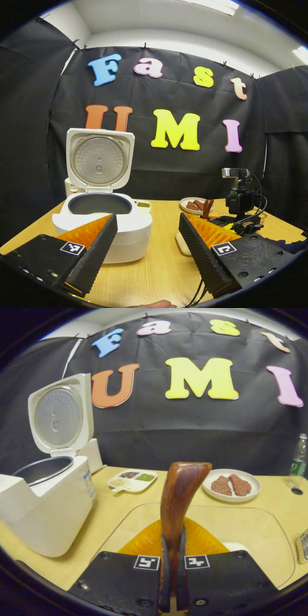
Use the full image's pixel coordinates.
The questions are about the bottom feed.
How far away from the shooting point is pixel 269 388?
0.404 metres

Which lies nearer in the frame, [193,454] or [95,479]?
[95,479]

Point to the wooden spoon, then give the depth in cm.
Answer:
[177,503], 8.4 cm

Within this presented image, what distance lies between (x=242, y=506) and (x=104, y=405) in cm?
80.2

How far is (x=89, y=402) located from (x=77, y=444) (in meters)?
0.119

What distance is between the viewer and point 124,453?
2.363ft

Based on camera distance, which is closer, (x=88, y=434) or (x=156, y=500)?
(x=88, y=434)

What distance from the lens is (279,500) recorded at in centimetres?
27.3

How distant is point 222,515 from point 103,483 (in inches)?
16.56

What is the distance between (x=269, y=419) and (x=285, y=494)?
1.382ft

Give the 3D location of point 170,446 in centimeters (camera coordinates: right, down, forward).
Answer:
(8.0, -8.5, 65.2)

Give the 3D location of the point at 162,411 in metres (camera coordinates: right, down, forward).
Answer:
(0.032, -0.274, 0.616)

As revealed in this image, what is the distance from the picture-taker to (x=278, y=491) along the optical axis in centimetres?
31.8

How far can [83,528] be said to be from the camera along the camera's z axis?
0.839 ft

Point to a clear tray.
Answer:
(260, 530)

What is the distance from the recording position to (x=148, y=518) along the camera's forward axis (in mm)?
301

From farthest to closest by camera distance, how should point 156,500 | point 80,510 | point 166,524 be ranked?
point 156,500, point 80,510, point 166,524

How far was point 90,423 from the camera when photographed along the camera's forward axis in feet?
0.945

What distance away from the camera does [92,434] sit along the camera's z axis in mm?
309
